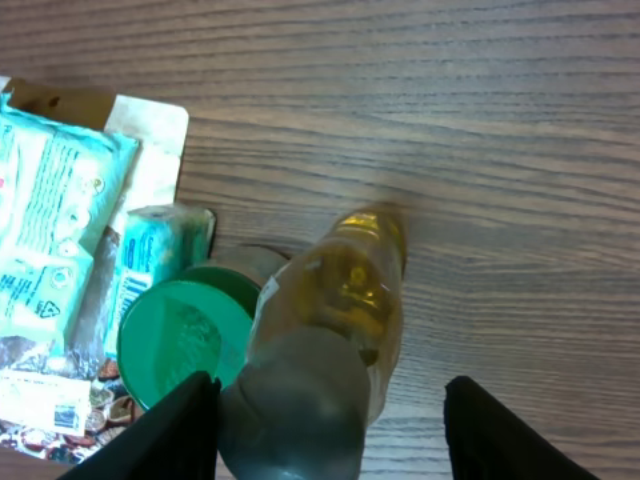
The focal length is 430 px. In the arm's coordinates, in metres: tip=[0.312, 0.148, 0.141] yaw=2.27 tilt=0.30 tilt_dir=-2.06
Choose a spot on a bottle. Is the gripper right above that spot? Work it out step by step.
Bottle: pixel (302, 402)
Going straight down, the gripper lands at: (340, 396)
Gap right in the image ~ -0.006 m
Gap up in the image ~ 0.007 m
Image right, in the arm's axes = (cos(yaw), sin(yaw)) = (cos(2.27), sin(2.27)) = (-0.644, 0.765)
Image up, in the arm's axes = (-sin(yaw), cos(yaw)) = (-0.765, -0.644)
Move = gap right * image right + gap up * image up = -0.006 * (-0.644, 0.765) + 0.007 * (-0.765, -0.644) = (-0.001, -0.009) m
New position = tip + move = (0.312, 0.148) + (-0.001, -0.009) = (0.311, 0.139) m
Length of the move = sqrt((-0.001)**2 + (-0.009)**2) = 0.009 m
Lined up (within 0.02 m)? 0.009 < 0.02, so yes
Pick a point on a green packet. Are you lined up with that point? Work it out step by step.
Green packet: pixel (166, 242)
Going straight down, the gripper lands at: (340, 396)
Gap right in the image ~ -0.097 m
Gap up in the image ~ 0.015 m
Image right, in the arm's axes = (cos(yaw), sin(yaw)) = (cos(2.27), sin(2.27)) = (-0.644, 0.765)
Image up, in the arm's axes = (-sin(yaw), cos(yaw)) = (-0.765, -0.644)
Move = gap right * image right + gap up * image up = -0.097 * (-0.644, 0.765) + 0.015 * (-0.765, -0.644) = (0.051, -0.084) m
New position = tip + move = (0.312, 0.148) + (0.051, -0.084) = (0.363, 0.064) m
Length of the move = sqrt(0.051**2 + (-0.084)**2) = 0.098 m
Lined up (within 0.02 m)? 0.098 >= 0.02, so no
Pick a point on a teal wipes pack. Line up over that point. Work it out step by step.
Teal wipes pack: pixel (35, 184)
Going straight down, the gripper lands at: (340, 396)
Gap right in the image ~ -0.175 m
Gap up in the image ~ 0.041 m
Image right, in the arm's axes = (cos(yaw), sin(yaw)) = (cos(2.27), sin(2.27)) = (-0.644, 0.765)
Image up, in the arm's axes = (-sin(yaw), cos(yaw)) = (-0.765, -0.644)
Move = gap right * image right + gap up * image up = -0.175 * (-0.644, 0.765) + 0.041 * (-0.765, -0.644) = (0.081, -0.160) m
New position = tip + move = (0.312, 0.148) + (0.081, -0.160) = (0.393, -0.012) m
Length of the move = sqrt(0.081**2 + (-0.160)**2) = 0.179 m
Lined up to begin with (within 0.02 m)? 0.179 >= 0.02, so no
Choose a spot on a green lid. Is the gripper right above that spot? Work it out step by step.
Green lid: pixel (183, 335)
Going straight down, the gripper lands at: (340, 396)
Gap right in the image ~ -0.072 m
Gap up in the image ~ -0.016 m (measured parallel to the ground, though from here the point appears above the landing spot)
Image right, in the arm's axes = (cos(yaw), sin(yaw)) = (cos(2.27), sin(2.27)) = (-0.644, 0.765)
Image up, in the arm's axes = (-sin(yaw), cos(yaw)) = (-0.765, -0.644)
Move = gap right * image right + gap up * image up = -0.072 * (-0.644, 0.765) + (-0.016) * (-0.765, -0.644) = (0.059, -0.045) m
New position = tip + move = (0.312, 0.148) + (0.059, -0.045) = (0.371, 0.103) m
Length of the move = sqrt(0.059**2 + (-0.045)**2) = 0.074 m
Lined up (within 0.02 m)? 0.074 >= 0.02, so no
